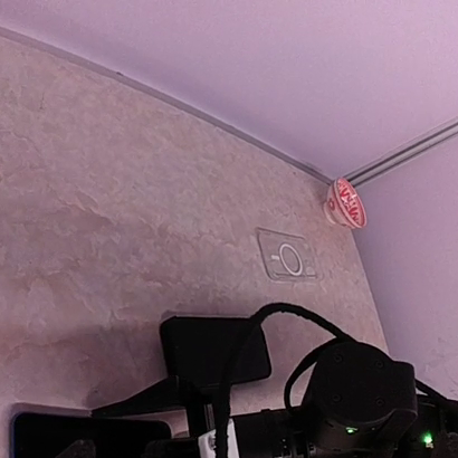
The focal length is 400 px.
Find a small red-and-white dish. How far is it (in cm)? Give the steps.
Location: (344, 209)
Endpoints: (331, 184), (353, 228)
Span in the image = √((353 - 331)² + (228 - 184)²) = 49 px
Actual span ≈ 10.0 cm
Distance from the camera = focal length × actual span / span in the image = 400 × 10.0 / 49 = 81.6 cm
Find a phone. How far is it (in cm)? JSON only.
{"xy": [41, 436], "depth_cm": 24.0}
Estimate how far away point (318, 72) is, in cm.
60.2
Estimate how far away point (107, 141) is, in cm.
41.2
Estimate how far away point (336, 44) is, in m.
0.545
